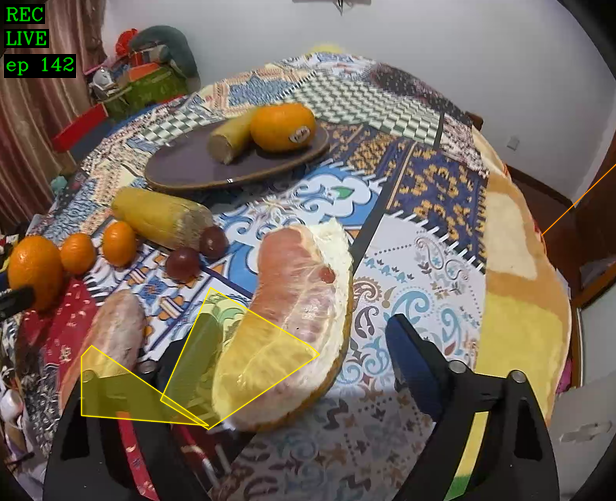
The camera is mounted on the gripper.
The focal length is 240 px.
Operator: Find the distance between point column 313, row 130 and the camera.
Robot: approx. 20.5 centimetres
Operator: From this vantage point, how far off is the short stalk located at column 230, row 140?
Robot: approx. 19.4 centimetres
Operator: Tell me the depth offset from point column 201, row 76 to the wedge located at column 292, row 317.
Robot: approx. -111.6 centimetres
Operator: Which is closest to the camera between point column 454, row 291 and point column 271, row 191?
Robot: point column 454, row 291
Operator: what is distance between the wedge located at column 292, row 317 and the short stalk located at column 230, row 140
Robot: approx. 17.1 centimetres
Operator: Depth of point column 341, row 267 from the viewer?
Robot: approx. 11.7 centimetres
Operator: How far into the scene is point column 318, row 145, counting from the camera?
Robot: approx. 20.6 centimetres
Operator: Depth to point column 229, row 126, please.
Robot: approx. 20.0 centimetres
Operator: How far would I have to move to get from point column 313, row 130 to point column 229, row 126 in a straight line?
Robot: approx. 8.1 centimetres
